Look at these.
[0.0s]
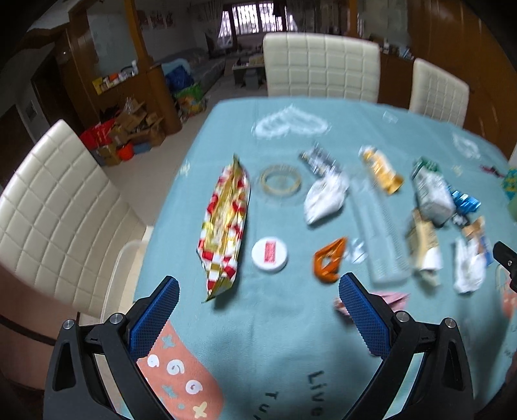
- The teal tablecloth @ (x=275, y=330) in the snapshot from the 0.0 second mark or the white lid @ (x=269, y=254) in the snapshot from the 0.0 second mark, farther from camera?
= white lid
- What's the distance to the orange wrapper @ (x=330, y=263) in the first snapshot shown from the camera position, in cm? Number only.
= 19.2
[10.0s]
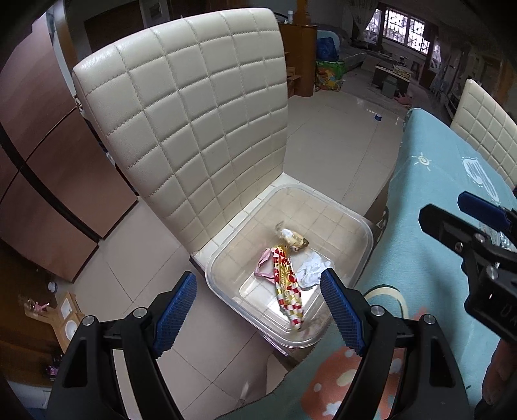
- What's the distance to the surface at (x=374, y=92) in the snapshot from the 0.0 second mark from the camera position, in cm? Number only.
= 49.8
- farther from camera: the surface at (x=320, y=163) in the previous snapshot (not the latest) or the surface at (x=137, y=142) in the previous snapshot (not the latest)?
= surface at (x=137, y=142) in the previous snapshot (not the latest)
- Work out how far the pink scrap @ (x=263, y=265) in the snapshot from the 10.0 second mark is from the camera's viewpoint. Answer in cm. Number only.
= 45.7
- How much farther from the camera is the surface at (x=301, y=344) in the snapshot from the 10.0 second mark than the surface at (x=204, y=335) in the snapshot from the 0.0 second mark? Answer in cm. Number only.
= 6.8
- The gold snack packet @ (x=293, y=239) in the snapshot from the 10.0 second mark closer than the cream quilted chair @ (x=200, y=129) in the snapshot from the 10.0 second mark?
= nope
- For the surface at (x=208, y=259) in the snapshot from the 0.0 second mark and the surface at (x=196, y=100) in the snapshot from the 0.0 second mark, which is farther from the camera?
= surface at (x=196, y=100) in the snapshot from the 0.0 second mark
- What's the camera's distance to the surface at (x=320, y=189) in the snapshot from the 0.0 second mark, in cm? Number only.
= 24.1
